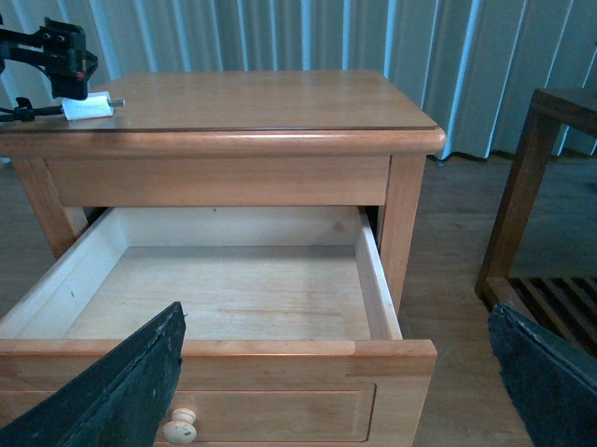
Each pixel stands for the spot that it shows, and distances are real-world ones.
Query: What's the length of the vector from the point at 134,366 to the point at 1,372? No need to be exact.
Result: That's roughly 0.28 m.
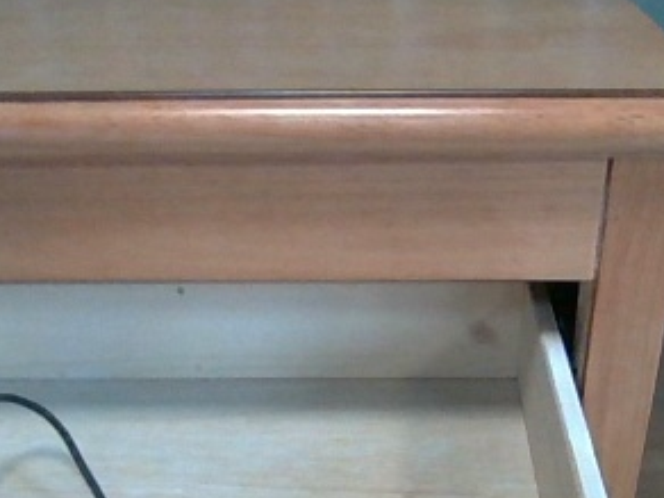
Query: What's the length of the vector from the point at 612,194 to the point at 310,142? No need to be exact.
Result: That's roughly 0.13 m.
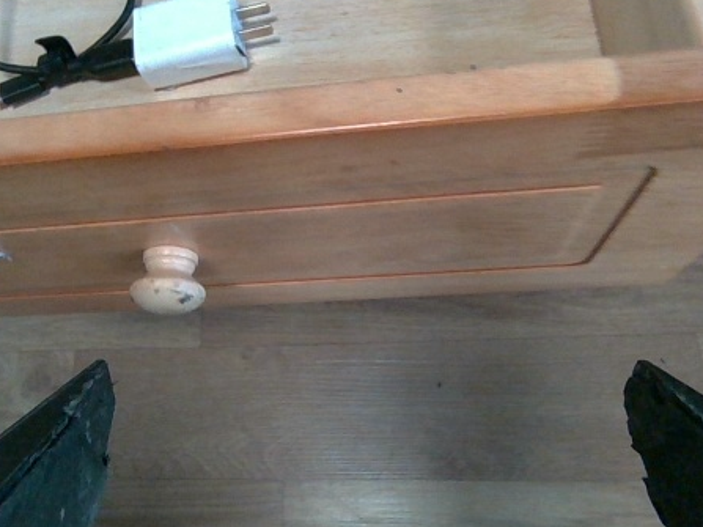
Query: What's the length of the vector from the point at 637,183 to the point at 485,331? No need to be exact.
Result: That's roughly 0.36 m.
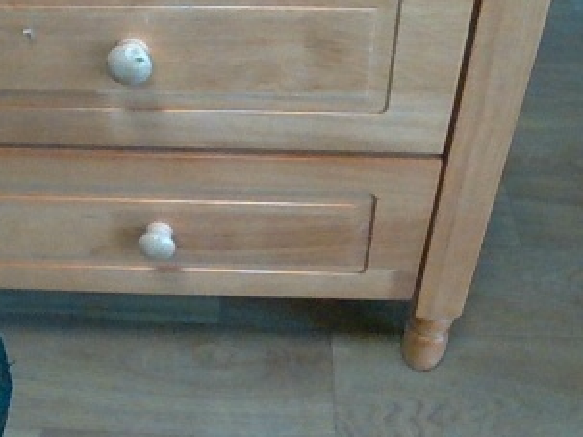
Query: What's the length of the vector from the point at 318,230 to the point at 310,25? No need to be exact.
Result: That's roughly 0.17 m.
